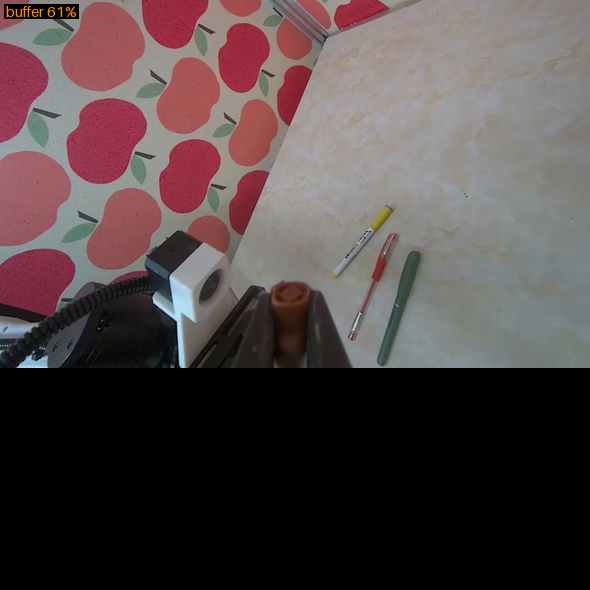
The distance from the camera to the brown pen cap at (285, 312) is 3.4 in.
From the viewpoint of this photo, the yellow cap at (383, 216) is 17.7 in away.
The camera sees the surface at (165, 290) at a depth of 7.4 in.
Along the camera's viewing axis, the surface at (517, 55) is 14.6 in out.
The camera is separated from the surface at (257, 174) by 33.3 in.
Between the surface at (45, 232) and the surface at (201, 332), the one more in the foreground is the surface at (201, 332).
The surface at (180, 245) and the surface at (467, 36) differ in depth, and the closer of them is the surface at (180, 245).
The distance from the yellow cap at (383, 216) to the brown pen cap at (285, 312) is 15.2 in.
